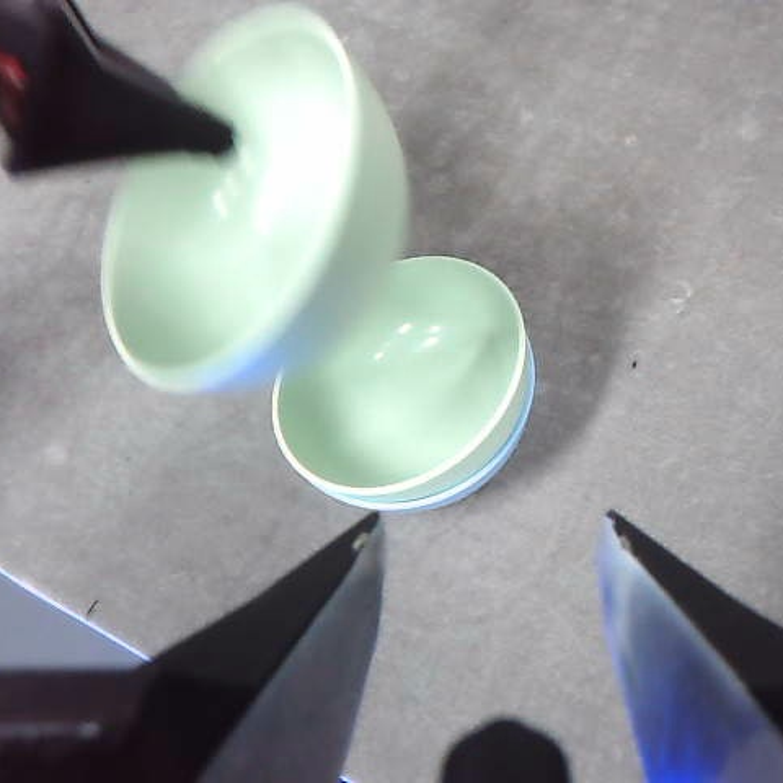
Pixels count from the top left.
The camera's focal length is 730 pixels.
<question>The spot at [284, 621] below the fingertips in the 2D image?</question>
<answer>yes</answer>
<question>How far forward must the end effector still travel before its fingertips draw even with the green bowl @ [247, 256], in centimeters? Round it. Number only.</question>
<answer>20</answer>
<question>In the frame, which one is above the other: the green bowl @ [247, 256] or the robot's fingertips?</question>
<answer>the green bowl @ [247, 256]</answer>
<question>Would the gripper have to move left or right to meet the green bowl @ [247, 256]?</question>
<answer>left</answer>
